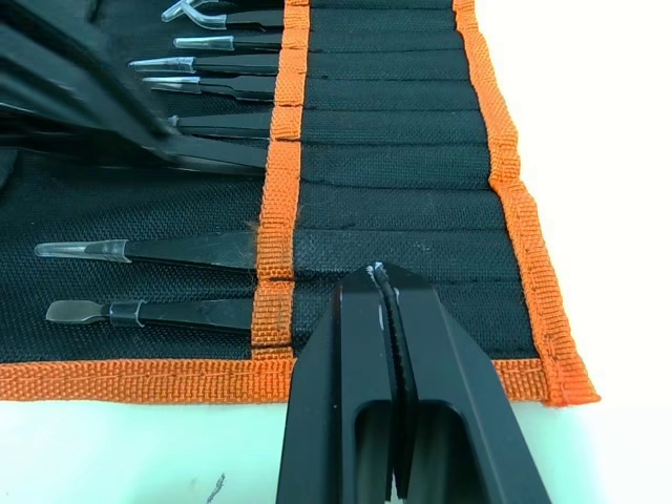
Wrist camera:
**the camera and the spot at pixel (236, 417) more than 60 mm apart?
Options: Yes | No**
Yes

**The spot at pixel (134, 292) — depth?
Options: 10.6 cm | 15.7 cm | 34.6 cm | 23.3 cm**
10.6 cm

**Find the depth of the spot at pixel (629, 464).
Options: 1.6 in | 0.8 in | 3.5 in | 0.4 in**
3.5 in

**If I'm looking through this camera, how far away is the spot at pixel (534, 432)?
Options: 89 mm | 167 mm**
89 mm

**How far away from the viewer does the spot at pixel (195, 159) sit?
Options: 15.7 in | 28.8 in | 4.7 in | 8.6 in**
4.7 in

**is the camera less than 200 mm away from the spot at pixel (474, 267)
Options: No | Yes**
Yes

